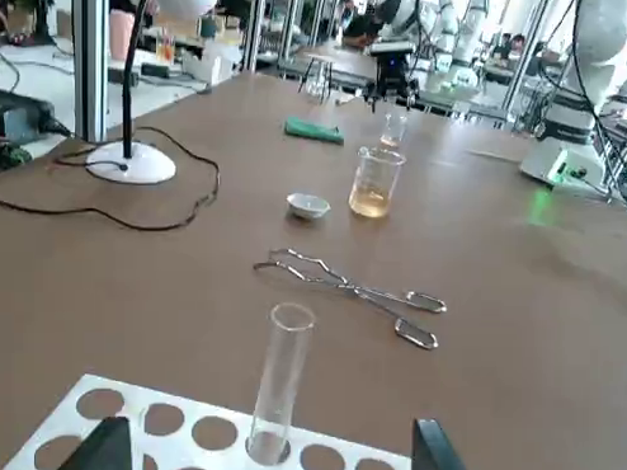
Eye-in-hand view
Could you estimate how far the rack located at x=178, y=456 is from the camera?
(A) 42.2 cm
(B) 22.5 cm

(B)

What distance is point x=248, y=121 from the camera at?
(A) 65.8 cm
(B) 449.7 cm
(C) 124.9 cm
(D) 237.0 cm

(C)

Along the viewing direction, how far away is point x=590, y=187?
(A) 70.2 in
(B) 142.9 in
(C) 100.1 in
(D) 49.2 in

(D)

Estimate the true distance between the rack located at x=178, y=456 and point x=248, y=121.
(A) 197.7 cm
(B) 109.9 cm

(B)

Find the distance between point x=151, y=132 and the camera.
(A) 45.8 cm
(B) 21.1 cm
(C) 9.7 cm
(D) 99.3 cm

(D)

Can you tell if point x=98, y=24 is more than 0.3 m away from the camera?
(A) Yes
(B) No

(A)

